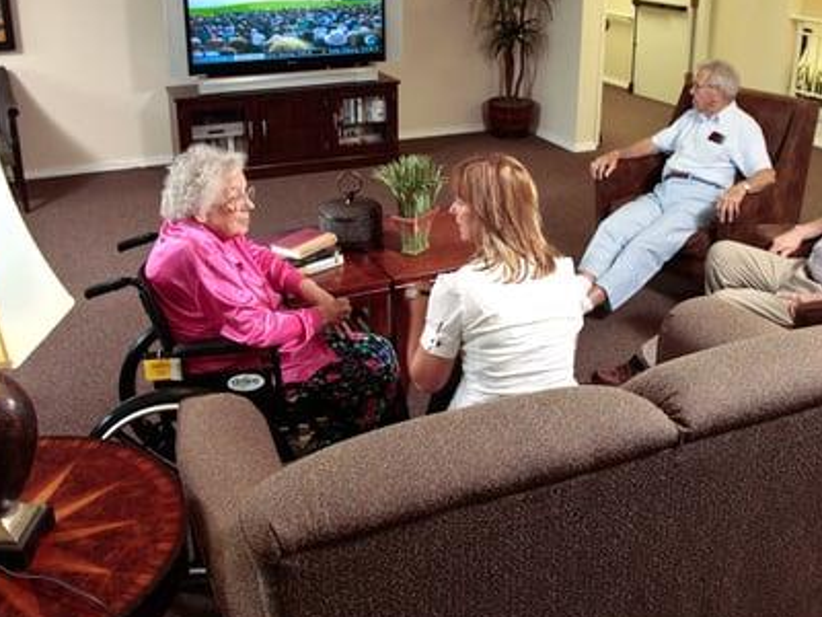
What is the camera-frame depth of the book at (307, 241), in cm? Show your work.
Opposite edges: (273, 250), (335, 235)
True size across the line of sight ~ 21.0 cm
Size in pixels = sqrt((335 - 273)**2 + (250 - 235)**2) = 64 px
Focal length ~ 940 px
Distance from the camera = focal length * true size / size in pixels = 940 * 21.0 / 64 = 308.4 cm
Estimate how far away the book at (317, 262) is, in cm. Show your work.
Opposite edges: (299, 269), (343, 256)
True size across the line of sight ~ 14.8 cm
Size in pixels = sqrt((343 - 299)**2 + (269 - 256)**2) = 46 px
Distance from the camera = focal length * true size / size in pixels = 940 * 14.8 / 46 = 302.4 cm
